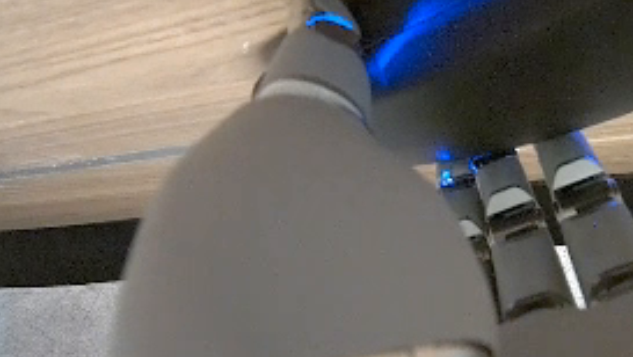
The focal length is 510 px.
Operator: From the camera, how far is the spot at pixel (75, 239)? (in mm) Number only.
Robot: 701
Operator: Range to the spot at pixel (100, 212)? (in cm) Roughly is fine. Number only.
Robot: 59
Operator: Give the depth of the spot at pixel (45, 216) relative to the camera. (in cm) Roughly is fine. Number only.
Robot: 63
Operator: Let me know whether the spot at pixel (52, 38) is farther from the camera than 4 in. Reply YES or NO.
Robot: YES.
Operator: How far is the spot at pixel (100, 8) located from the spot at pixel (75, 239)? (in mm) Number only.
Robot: 601
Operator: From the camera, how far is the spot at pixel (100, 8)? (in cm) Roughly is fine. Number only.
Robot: 16
